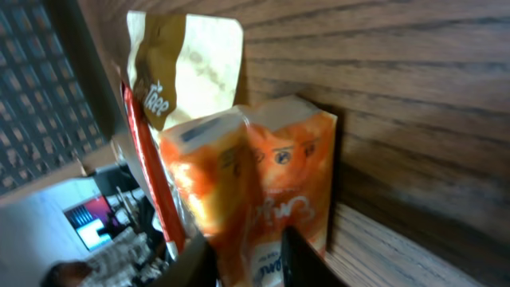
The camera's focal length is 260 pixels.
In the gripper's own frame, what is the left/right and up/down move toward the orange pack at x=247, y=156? Left by 0.1 cm, up by 3.7 cm.
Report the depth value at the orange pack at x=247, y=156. 7.3 cm.
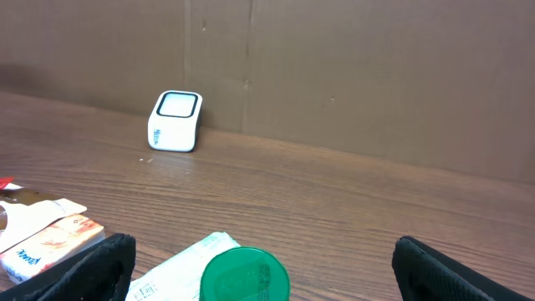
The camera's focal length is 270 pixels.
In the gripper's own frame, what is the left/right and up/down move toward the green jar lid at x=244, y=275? Left by 1.6 cm, down by 9.8 cm.
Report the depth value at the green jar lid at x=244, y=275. 20.1 cm.
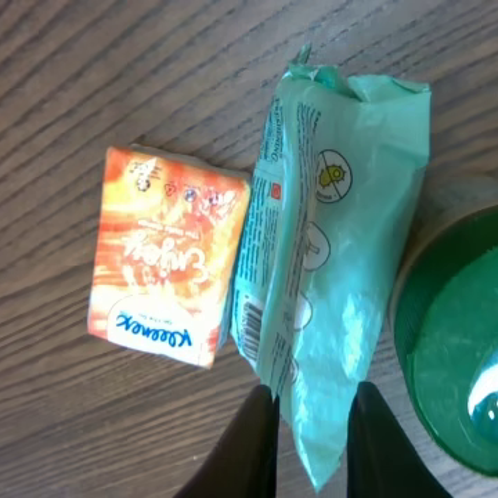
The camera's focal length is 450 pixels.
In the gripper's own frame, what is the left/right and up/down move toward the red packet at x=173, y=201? Left by 4.5 cm, up by 1.9 cm.
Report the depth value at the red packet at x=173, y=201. 15.6 cm.
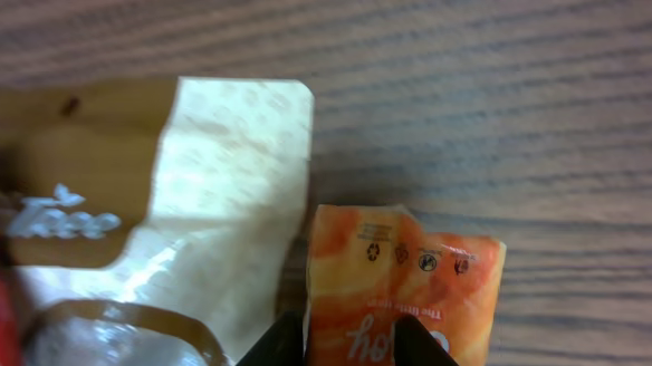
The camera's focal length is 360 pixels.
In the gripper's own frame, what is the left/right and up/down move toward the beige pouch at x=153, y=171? Left by 5.8 cm, up by 3.5 cm.
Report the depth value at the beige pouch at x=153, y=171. 10.5 cm.
